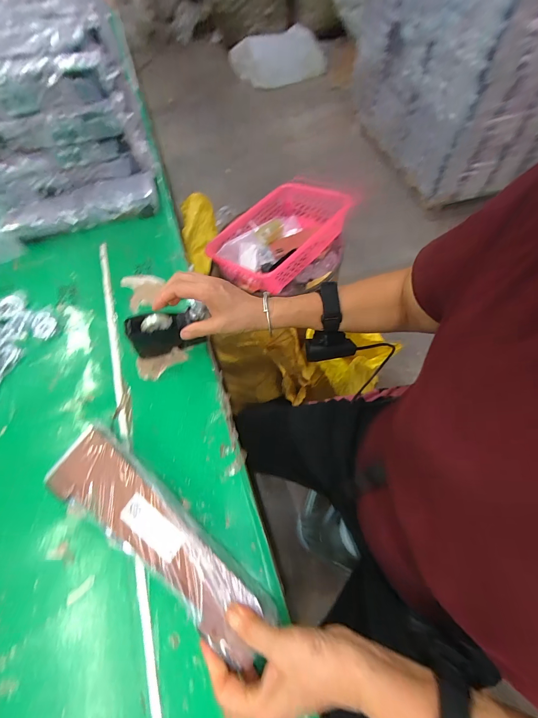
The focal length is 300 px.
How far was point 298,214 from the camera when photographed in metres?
0.880

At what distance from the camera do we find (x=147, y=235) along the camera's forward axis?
25.17 inches

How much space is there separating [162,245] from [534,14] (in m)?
1.157

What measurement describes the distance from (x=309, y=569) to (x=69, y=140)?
117.0cm

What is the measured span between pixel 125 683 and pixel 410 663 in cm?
29.7

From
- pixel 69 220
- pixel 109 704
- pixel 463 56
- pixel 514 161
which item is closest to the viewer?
pixel 109 704

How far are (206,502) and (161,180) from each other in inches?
27.05

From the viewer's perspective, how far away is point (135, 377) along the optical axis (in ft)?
1.572

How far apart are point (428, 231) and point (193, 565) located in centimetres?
152.9

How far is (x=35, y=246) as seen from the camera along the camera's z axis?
61.4cm

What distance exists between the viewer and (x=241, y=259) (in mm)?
826

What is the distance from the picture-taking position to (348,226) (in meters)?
1.301

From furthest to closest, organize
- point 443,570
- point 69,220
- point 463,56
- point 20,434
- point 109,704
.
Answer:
point 463,56
point 69,220
point 20,434
point 109,704
point 443,570

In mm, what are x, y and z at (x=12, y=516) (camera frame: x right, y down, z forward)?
(-348, 213, 404)

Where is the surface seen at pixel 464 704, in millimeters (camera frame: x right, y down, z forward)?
(158, 278, 240)

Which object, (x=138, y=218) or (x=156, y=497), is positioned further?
(x=138, y=218)

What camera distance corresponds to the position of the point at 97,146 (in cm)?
55.7

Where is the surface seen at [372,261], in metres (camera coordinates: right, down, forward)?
(0.476, -0.447, 1.367)

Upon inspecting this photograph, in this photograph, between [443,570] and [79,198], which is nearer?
[443,570]

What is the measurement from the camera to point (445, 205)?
129.5cm

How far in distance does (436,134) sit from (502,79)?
0.276 meters

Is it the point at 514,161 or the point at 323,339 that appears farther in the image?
the point at 514,161

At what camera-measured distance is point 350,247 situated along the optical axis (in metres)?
1.342
